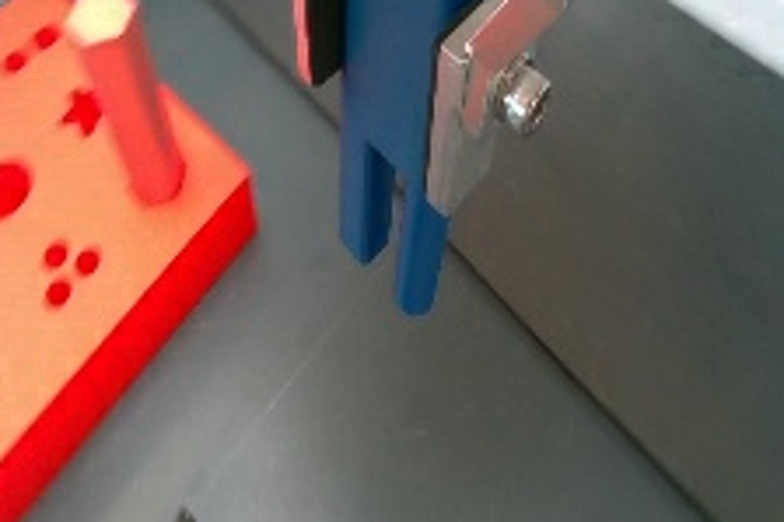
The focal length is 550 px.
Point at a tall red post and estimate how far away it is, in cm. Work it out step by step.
Location: (134, 89)
Edges: (101, 107), (156, 84)
Size in pixels = √((156 - 101)² + (107 - 84)²) = 60 px
Physical size ≈ 2.9 cm
Distance from the camera = focal length × physical size / size in pixels = 550 × 2.9 / 60 = 26.6 cm
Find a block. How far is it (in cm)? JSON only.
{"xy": [383, 117], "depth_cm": 14.6}
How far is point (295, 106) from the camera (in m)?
0.44
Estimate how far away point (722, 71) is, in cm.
29.6
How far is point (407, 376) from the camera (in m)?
0.35
